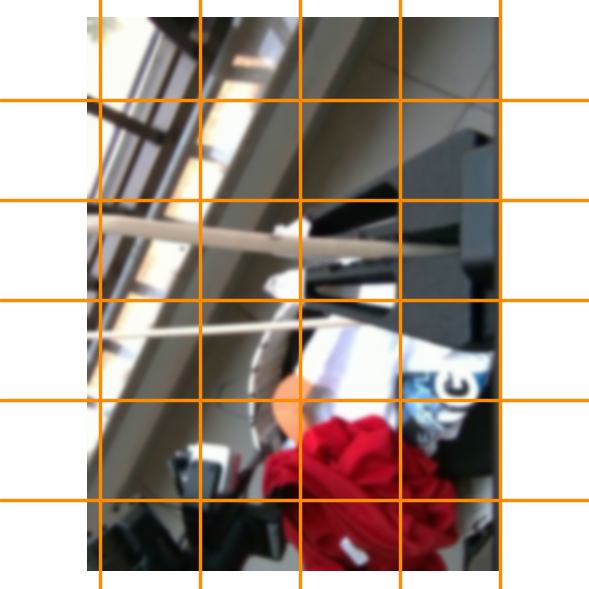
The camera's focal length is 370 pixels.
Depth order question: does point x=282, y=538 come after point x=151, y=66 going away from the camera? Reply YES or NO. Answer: NO.
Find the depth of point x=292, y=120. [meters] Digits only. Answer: 0.65
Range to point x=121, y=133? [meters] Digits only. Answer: 0.55
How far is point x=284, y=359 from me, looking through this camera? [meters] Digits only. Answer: 0.57
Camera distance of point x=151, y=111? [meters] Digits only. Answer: 0.54
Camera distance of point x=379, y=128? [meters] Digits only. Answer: 0.74
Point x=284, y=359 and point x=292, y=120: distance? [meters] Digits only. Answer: 0.41
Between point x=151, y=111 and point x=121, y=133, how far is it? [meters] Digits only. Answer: 0.06
